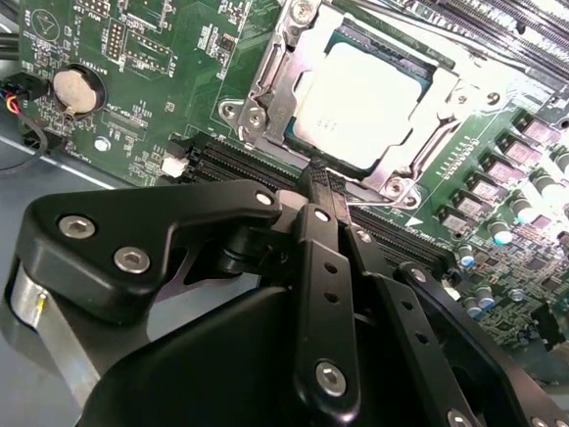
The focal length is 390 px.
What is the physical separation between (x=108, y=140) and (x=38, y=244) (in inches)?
5.53

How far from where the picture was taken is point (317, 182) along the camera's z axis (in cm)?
14.4

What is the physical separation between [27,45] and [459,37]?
18.1 centimetres

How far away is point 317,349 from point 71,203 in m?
0.055

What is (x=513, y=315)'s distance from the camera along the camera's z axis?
0.216m

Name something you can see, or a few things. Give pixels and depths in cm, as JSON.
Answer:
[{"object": "motherboard", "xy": [154, 41], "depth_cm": 16.2}, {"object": "cpu", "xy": [363, 100], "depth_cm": 15.4}]

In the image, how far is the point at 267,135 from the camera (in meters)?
0.170

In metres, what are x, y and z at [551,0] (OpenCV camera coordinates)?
(0.091, -0.072, 0.130)

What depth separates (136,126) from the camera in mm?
186

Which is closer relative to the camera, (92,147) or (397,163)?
(397,163)

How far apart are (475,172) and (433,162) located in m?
0.019

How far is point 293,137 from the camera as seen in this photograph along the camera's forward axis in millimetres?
170

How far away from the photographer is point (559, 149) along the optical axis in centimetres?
16.0

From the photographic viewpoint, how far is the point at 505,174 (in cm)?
16.2

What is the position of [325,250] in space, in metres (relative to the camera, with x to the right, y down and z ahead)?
(0.010, 0.009, 0.099)

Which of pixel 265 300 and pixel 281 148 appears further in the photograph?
pixel 281 148

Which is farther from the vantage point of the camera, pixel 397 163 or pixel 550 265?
pixel 550 265

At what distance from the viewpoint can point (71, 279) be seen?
67 mm
